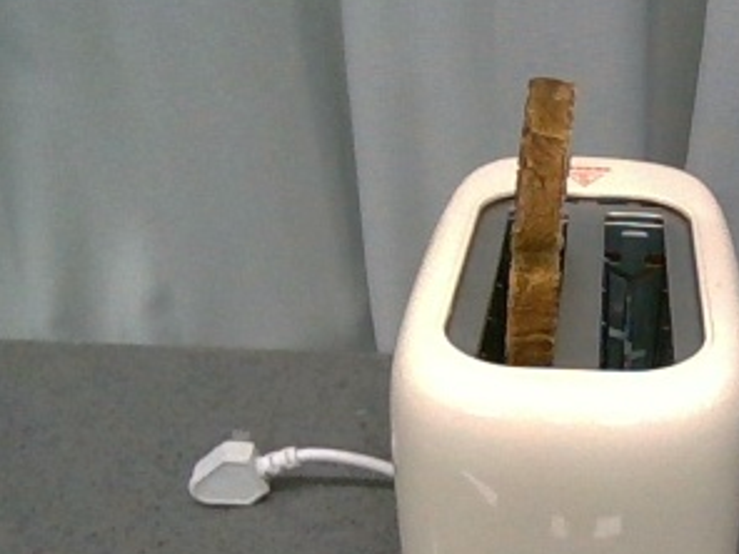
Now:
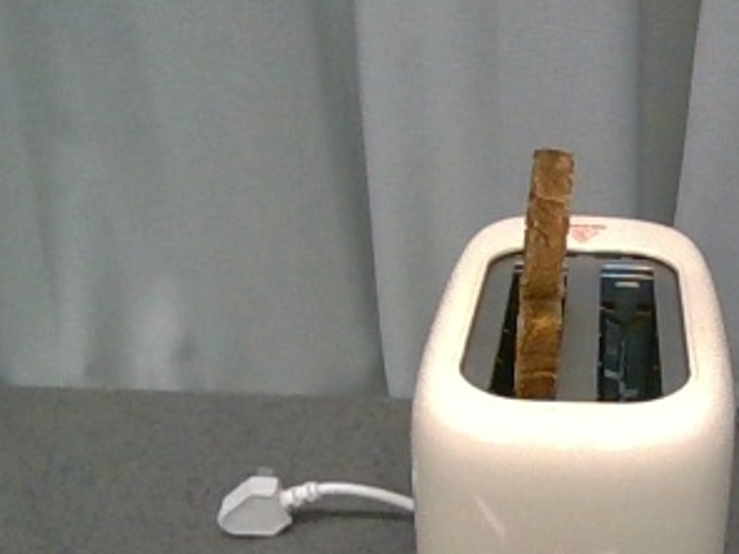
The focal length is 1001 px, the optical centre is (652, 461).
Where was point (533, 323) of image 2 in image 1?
[526, 278]
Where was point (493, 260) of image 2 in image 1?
[484, 206]
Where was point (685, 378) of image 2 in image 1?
[699, 342]
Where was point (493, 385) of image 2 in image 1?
[482, 348]
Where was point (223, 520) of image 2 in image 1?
[194, 488]
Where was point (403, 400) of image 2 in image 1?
[389, 360]
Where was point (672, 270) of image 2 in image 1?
[685, 219]
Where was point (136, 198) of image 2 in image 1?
[99, 135]
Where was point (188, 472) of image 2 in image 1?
[160, 435]
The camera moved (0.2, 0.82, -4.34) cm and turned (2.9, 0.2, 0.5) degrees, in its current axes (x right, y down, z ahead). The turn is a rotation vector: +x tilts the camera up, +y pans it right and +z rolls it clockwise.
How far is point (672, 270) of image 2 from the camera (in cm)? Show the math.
Same point in image 1: (685, 219)
Lens distortion: small
With the camera's turn undone = (685, 219) rotated by (-2.9, -0.2, -0.5) degrees = (679, 272)
Parallax in x = 679 - 672 = 7 px, too small to triangulate
Depth ~ 48.1 cm
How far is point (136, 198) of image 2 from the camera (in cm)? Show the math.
Same point in image 1: (99, 135)
Lens distortion: small
With the camera's turn undone = (99, 135) rotated by (-2.9, -0.2, -0.5) degrees = (100, 194)
Parallax in x = 100 - 136 = -36 px
Pixels from centre = 100 - 652 = -552 px
Depth = (focal length * move right - pixels from centre * move ahead) / parallax = (1001 * 0.2 - (-552) * (-4.34)) / (-36) = (200.2 - 2395.68) / (-36) = -2195.48 / (-36) = 61.0 cm
